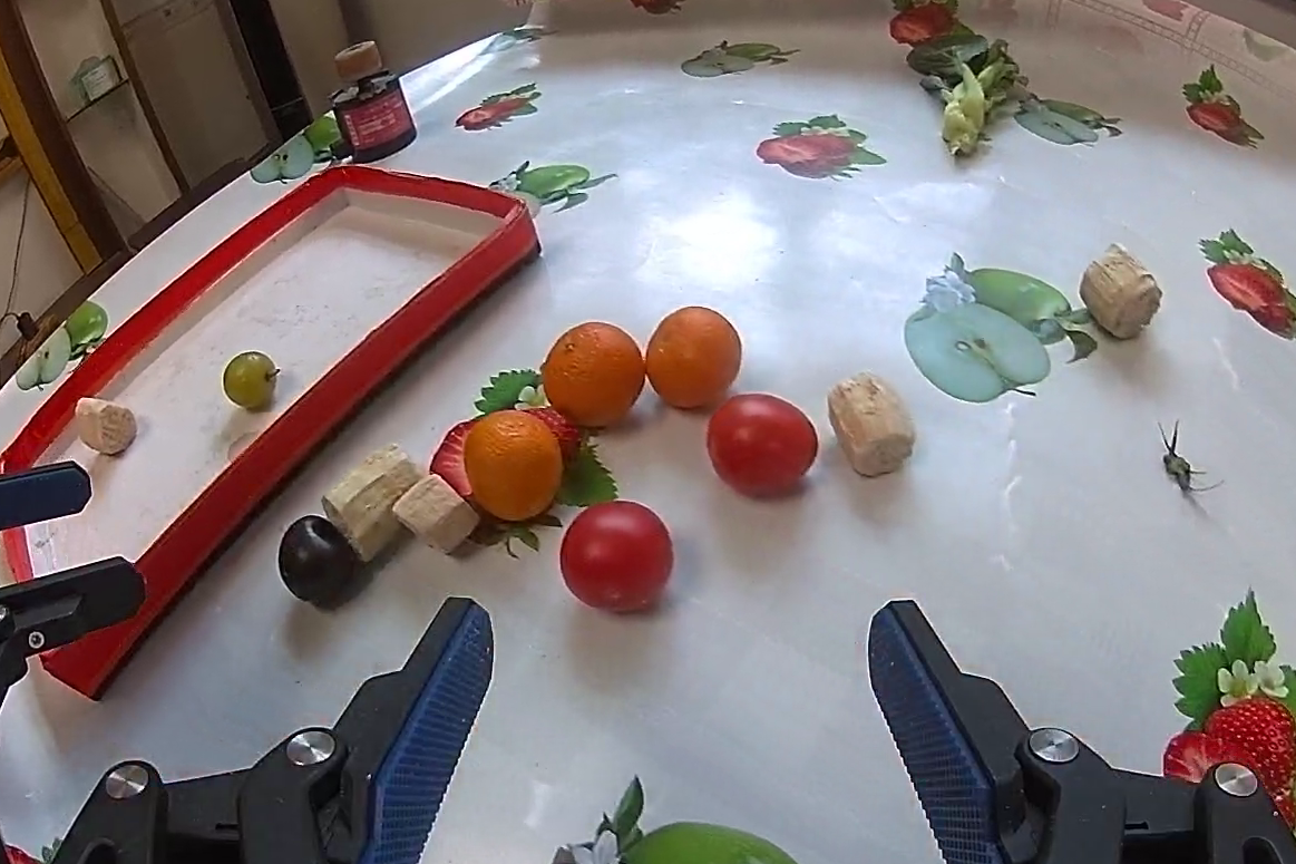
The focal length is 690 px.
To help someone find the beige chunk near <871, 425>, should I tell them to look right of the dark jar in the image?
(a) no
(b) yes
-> b
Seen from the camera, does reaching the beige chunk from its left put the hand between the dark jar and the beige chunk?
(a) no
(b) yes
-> b
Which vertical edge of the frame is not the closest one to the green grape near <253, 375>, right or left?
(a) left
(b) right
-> b
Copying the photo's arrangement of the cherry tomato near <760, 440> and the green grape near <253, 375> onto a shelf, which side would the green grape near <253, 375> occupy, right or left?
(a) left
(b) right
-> a
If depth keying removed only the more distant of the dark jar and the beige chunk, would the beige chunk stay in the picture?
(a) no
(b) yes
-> b
